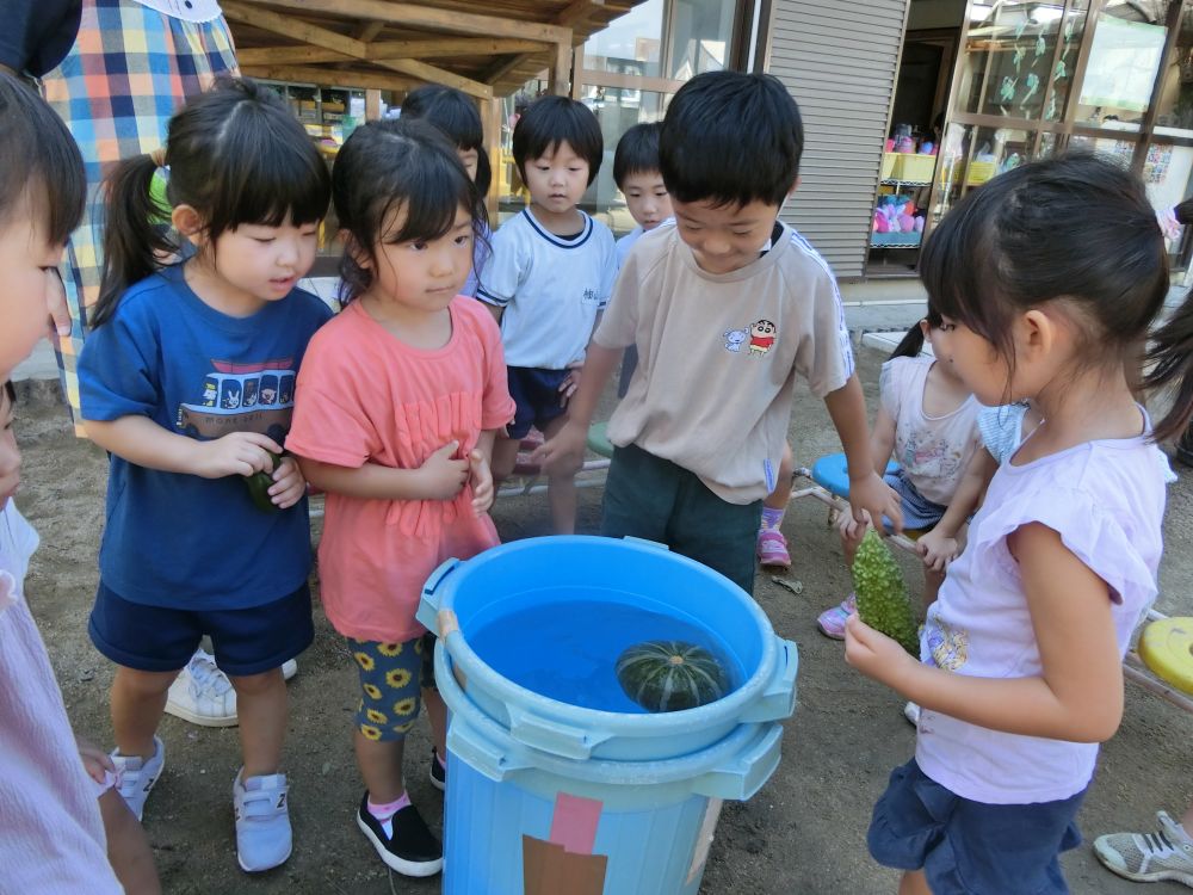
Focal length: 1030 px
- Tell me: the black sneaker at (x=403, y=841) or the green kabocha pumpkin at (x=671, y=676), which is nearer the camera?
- the green kabocha pumpkin
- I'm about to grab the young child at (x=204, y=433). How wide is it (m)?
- 0.25 meters
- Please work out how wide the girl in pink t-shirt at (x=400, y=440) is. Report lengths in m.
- 0.27 meters
